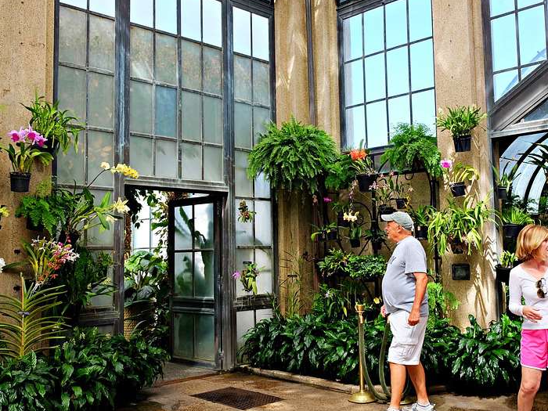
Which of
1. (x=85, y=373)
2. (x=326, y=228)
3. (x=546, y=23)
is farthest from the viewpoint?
(x=326, y=228)

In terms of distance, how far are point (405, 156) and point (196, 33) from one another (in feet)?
9.26

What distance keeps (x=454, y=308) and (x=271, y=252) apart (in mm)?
2346

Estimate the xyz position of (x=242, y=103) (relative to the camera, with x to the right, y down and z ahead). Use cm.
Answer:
(-39, -125, 714)

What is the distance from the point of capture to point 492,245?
5949 mm

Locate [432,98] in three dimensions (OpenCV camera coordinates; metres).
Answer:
(1.85, -1.25, 6.63)

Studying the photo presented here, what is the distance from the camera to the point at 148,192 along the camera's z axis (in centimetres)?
882

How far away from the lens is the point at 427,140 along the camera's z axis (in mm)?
6285

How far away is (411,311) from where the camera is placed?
4.31 metres

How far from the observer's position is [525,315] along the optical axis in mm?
3545

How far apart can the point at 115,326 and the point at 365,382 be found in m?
2.54

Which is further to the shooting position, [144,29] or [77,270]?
[144,29]

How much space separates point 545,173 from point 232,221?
12.8 ft

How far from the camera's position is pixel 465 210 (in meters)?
5.94

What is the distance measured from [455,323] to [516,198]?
7.89ft

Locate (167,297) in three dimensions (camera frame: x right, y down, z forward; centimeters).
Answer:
(-146, 126, 805)

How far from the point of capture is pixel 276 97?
7477mm

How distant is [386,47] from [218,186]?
274 cm

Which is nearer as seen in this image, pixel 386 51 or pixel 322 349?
pixel 322 349

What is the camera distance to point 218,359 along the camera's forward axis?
6.78 metres

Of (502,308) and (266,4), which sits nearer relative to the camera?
(502,308)

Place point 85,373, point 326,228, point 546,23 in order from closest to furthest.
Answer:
point 85,373
point 546,23
point 326,228

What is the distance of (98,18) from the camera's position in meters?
6.04
